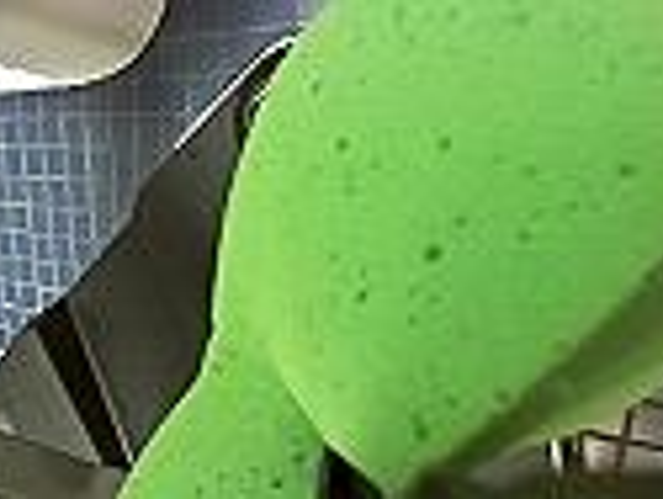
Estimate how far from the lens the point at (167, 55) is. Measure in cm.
62.9 cm
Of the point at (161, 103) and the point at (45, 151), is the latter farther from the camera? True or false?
true
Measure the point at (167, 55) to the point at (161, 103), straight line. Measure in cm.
6.5 cm
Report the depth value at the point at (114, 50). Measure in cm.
61.9 cm
